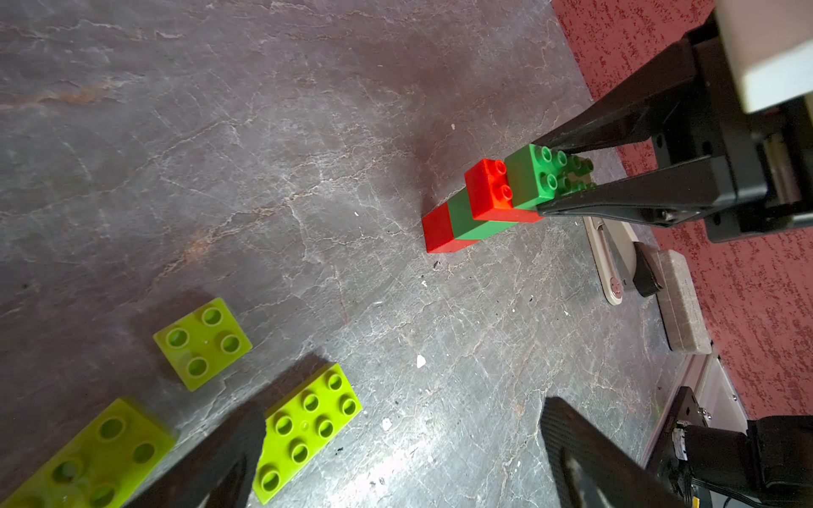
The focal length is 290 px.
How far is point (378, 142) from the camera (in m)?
0.264
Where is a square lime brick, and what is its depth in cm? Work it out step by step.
Location: (204, 341)
Opposite edges: (186, 316), (221, 370)
Size in the image = √((221 − 186)² + (370 − 316)²) = 64 px
Physical size ≈ 3.1 cm
Distance from the camera = focal length × physical size ÷ size in the image = 290 × 3.1 ÷ 64 = 14.0 cm
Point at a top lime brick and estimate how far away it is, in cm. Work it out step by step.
Location: (309, 417)
Opposite edges: (273, 407), (317, 451)
Size in the image = √((317 − 273)² + (451 − 407)²) = 62 px
Physical size ≈ 3.4 cm
Distance from the camera = focal length × physical size ÷ size in the image = 290 × 3.4 ÷ 62 = 15.9 cm
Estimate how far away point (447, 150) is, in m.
0.311
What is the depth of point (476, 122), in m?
0.353
